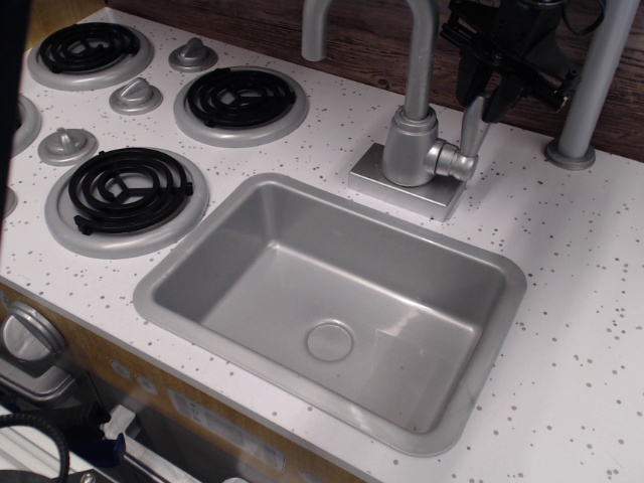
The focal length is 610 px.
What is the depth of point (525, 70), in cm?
40.9
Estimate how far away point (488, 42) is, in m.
0.421
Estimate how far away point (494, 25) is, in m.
0.396
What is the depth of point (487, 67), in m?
0.445
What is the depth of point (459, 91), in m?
0.454
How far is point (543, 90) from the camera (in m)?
0.411
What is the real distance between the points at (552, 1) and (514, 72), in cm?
6.3
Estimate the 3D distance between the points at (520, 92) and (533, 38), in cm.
3.8
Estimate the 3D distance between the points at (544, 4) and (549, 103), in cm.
7.5
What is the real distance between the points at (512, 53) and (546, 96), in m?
0.038
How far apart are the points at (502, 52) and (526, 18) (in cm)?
3.0
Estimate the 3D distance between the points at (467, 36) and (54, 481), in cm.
36.9
